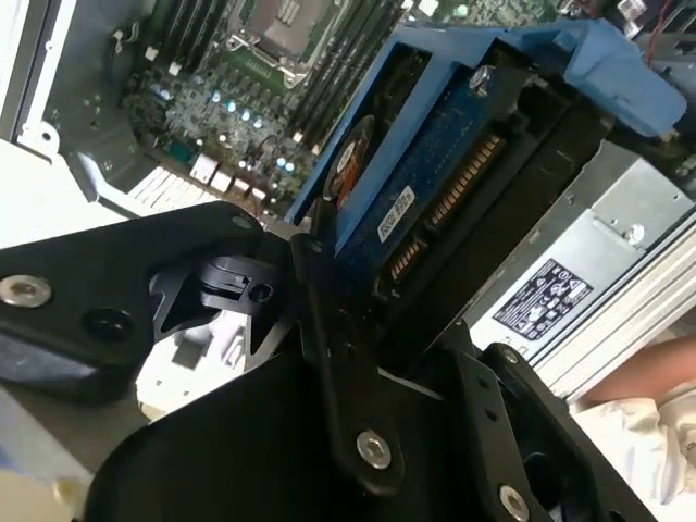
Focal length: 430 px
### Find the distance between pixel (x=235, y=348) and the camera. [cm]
Pixel (x=235, y=348) sits about 53.0 cm away.

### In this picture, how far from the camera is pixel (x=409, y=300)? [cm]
Around 9.9 cm.

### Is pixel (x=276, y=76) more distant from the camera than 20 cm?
Yes

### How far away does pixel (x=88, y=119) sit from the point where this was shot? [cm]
Depth: 30.9 cm.

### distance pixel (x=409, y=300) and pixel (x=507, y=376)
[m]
That's roughly 0.037 m.

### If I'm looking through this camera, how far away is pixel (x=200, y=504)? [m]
Around 0.054 m.

